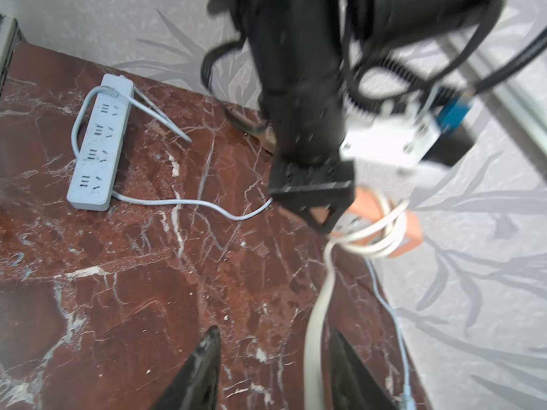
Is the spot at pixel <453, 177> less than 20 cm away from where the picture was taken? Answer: No
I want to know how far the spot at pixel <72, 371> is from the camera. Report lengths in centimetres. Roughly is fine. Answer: 25 cm
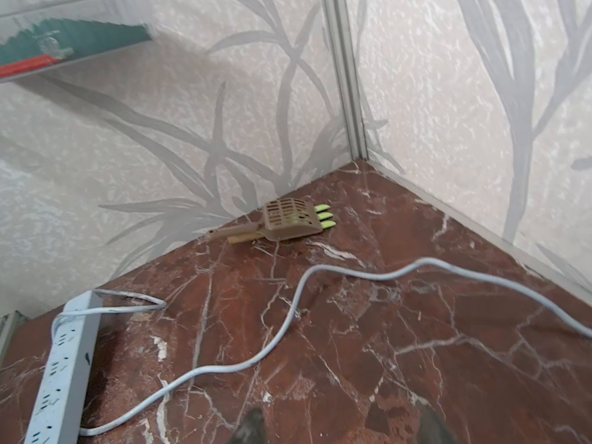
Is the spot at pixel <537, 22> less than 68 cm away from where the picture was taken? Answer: Yes
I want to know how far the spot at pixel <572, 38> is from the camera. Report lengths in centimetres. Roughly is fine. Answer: 29 cm
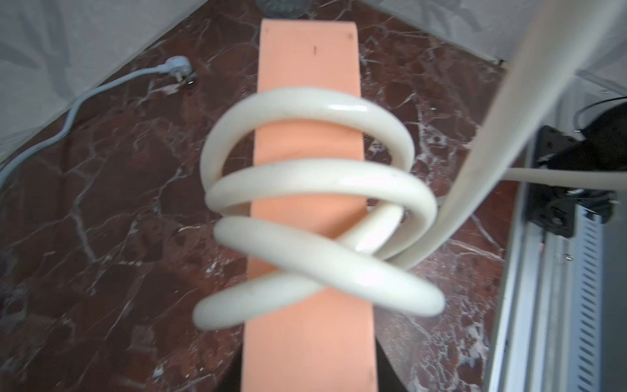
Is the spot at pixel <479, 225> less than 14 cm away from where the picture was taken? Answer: No
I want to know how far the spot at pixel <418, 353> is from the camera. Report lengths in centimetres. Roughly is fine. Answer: 28 cm
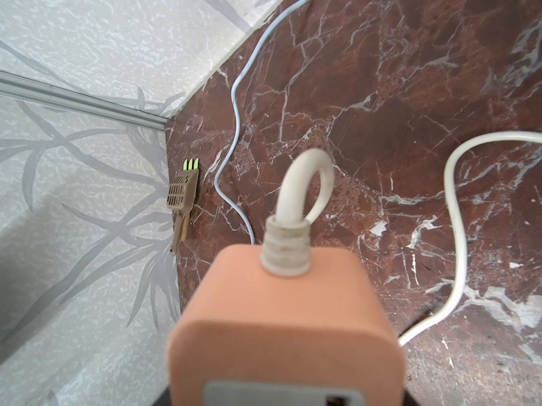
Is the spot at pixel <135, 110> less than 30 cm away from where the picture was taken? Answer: No
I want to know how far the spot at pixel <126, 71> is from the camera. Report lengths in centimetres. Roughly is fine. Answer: 53 cm
